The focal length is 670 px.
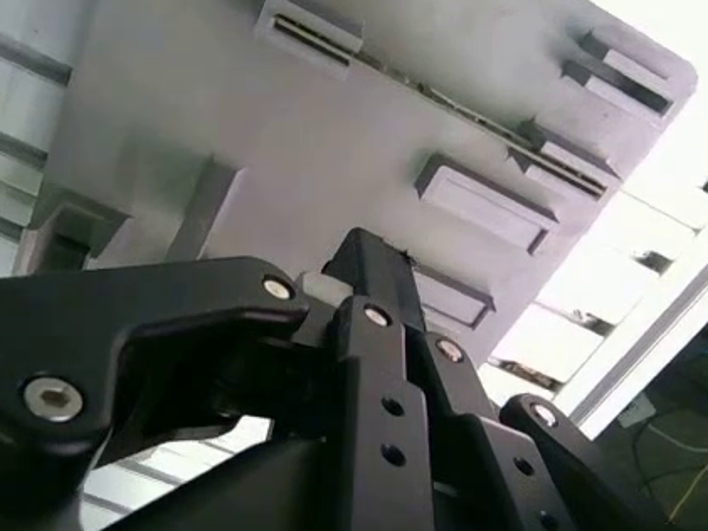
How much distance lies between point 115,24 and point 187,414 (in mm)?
194

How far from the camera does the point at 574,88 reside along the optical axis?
261 millimetres

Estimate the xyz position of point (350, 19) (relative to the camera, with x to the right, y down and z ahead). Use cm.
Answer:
(-0.1, -9.0, 24.8)

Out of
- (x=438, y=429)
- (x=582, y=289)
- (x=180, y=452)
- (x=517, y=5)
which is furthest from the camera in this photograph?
(x=180, y=452)

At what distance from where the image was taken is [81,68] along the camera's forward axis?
0.849ft

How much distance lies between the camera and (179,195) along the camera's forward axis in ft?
0.928

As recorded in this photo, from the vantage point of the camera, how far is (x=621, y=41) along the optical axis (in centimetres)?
24.9

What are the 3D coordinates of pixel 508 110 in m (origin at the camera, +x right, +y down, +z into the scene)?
(0.060, -0.060, 0.265)

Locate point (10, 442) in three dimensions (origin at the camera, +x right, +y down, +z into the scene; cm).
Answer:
(-3.5, 1.8, 6.4)

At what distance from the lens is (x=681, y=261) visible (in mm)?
306

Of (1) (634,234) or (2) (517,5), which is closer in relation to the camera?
(2) (517,5)

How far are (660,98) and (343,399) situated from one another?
7.94 inches

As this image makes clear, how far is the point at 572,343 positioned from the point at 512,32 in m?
0.153

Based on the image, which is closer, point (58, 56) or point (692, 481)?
point (58, 56)

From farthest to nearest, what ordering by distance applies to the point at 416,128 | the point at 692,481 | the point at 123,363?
the point at 692,481 > the point at 416,128 > the point at 123,363

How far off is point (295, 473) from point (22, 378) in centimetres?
3.5

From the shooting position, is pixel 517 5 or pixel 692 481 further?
pixel 692 481

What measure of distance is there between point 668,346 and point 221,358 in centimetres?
28.2

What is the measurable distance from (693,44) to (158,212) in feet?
0.732

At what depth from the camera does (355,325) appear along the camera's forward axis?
0.118 metres

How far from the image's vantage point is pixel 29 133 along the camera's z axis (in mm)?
277

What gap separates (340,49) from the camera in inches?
9.22

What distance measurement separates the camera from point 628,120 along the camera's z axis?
26.7cm
